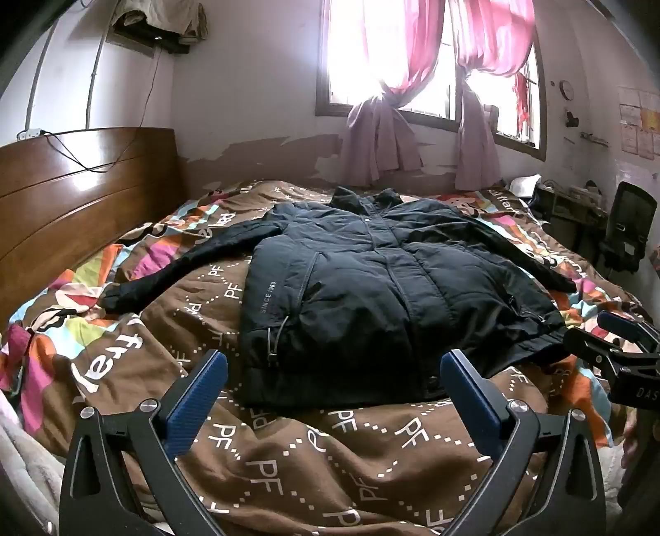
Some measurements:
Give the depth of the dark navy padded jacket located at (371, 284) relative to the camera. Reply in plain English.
Depth: 31.1 centimeters.

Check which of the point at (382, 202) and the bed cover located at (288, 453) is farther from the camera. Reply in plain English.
The point at (382, 202), it's more distant.

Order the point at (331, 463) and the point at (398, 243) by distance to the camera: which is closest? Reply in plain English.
That would be the point at (331, 463).

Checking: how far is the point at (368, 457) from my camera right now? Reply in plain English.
Looks like 16.3 centimeters.

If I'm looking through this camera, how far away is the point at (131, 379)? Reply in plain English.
The camera is 20.0 centimeters from the point at (131, 379).

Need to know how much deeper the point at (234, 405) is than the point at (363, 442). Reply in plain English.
Estimated 4.6 centimeters.

